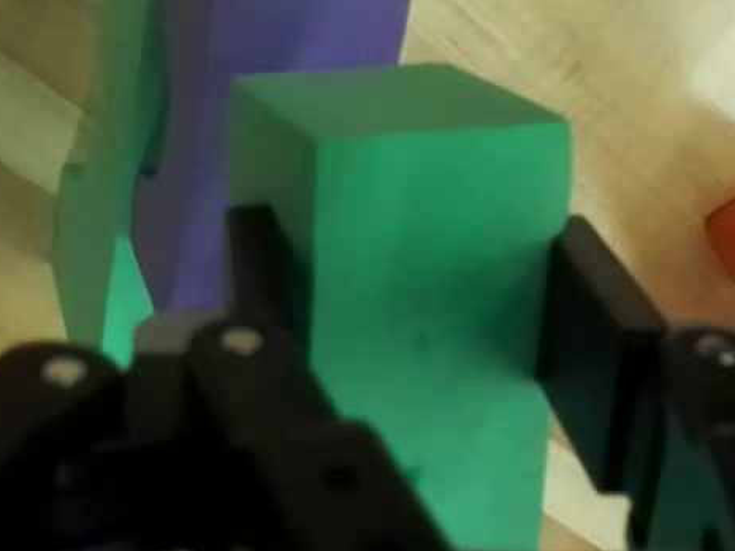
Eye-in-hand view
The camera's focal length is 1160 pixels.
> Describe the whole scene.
A close-up view shows two black gripper fingers on either side of a green rectangular block. Behind it on the left are a purple piece and another green piece with a notched edge, and a bit of something orange-red shows at the right edge. The surface underneath looks like light wood.
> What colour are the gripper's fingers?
The gripper's fingers are black.
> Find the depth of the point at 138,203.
Seen from the camera, the point at 138,203 lies at a depth of 9.6 inches.
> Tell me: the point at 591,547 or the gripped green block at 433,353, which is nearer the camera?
Comparing the point at 591,547 and the gripped green block at 433,353, the smaller distance from the camera belongs to the gripped green block at 433,353.
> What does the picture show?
A black gripper holds a green block above a pale wooden surface, with other coloured pieces nearby.
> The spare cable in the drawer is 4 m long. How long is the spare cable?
4 m long.
